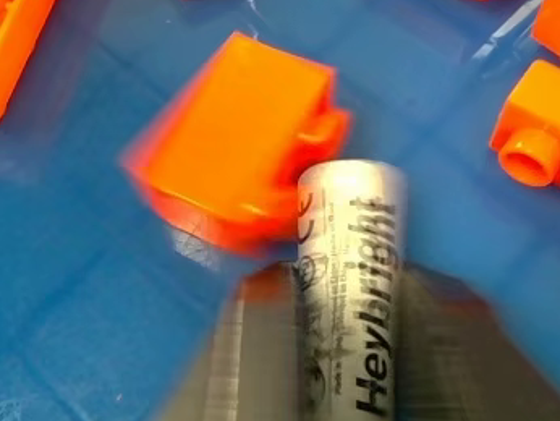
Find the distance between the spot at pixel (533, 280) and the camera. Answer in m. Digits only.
0.109
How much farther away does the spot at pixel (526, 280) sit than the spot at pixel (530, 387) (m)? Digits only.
0.042
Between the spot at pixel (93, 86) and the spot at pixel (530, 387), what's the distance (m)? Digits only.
0.101
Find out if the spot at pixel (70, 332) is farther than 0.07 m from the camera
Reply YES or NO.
YES
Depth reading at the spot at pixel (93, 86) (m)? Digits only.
0.131
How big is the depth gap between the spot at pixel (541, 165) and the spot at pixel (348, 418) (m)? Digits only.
0.030
